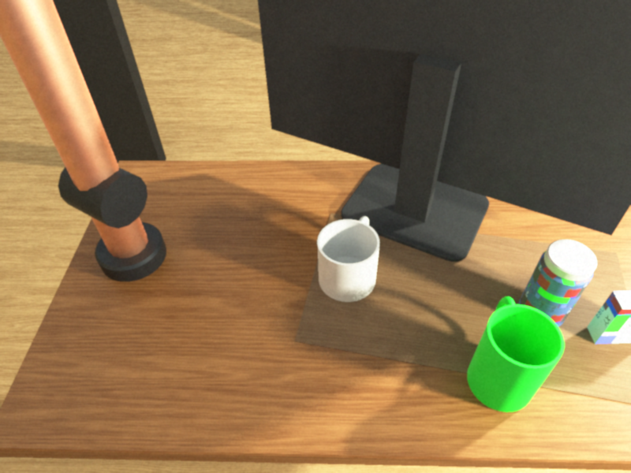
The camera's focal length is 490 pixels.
The mug @ (348, 249) and the jar @ (559, 279): which of them is farther from the lens? The mug.
Need depth of the monitor @ (460, 107) from the camera. (Unit: inches) 26.1 inches.
Tell me how far into the scene the spot at pixel (494, 43) sits, measured from the camera. (Unit: inches) 23.1 inches.
What's the length of the vector from the jar @ (559, 279) to the spot at pixel (364, 26)? (Unit: inches) 16.3 inches.
How far away from the viewer does the spot at pixel (557, 39) sit? (Unit: inches) 21.6 inches.
